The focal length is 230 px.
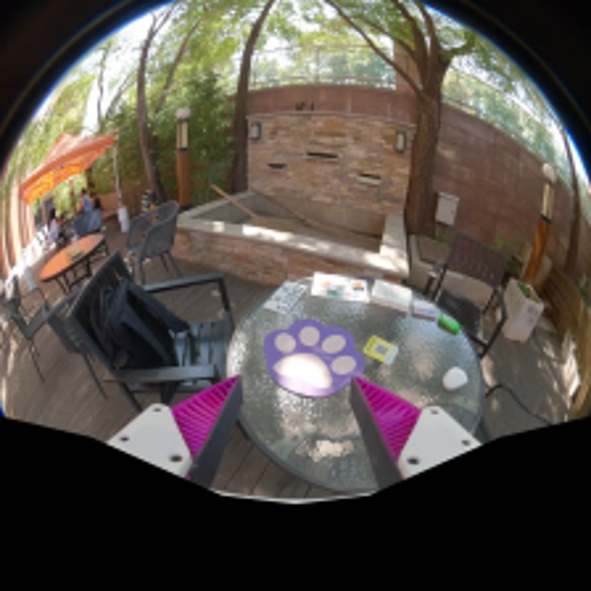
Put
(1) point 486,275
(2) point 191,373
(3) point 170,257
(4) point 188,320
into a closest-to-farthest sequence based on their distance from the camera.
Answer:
(2) point 191,373 < (1) point 486,275 < (4) point 188,320 < (3) point 170,257

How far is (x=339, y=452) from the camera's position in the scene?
38.1 cm

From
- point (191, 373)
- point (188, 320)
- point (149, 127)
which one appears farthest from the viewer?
point (149, 127)

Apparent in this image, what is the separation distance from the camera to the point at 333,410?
1.528 feet

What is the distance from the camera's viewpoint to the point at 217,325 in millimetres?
1108

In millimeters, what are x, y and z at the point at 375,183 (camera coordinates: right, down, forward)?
(1135, -1575, 2858)

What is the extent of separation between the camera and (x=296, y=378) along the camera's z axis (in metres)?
0.528

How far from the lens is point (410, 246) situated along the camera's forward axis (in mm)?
2583

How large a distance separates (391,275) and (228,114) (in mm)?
3224

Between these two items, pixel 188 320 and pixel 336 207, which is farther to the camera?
pixel 336 207

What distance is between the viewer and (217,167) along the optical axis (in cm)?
300.5

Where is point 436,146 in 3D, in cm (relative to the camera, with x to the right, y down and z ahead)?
(188.1, -198.0, 213.3)

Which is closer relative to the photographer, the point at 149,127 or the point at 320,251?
the point at 320,251

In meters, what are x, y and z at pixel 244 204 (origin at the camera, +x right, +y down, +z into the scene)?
(-0.816, -1.427, 3.399)

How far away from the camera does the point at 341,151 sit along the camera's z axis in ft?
9.132

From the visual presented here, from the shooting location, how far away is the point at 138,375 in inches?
23.08

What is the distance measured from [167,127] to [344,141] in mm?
2739

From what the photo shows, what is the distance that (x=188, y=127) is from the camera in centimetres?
242.8

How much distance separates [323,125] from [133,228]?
2.798 meters

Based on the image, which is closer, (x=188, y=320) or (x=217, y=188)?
(x=188, y=320)

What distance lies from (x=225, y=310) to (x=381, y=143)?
2957 mm

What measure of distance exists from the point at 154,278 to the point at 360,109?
3.545 metres

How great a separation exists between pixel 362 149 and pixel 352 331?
300.7 cm
